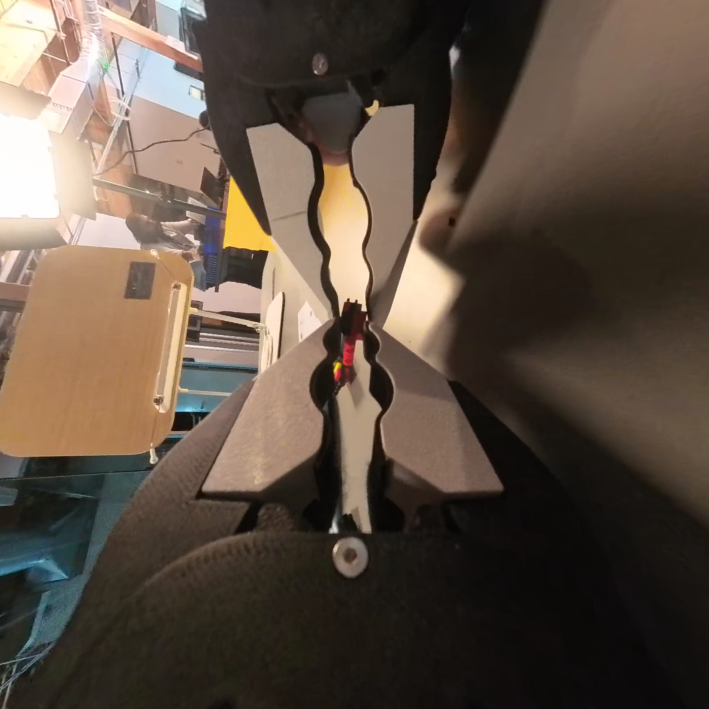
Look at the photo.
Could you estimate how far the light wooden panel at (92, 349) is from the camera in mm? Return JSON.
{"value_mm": 467}
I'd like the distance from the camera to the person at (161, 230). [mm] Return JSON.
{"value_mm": 2784}
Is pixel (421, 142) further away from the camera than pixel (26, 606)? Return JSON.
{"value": false}
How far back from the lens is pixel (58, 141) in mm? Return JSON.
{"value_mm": 694}
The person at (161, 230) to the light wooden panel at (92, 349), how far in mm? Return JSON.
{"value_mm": 2942}
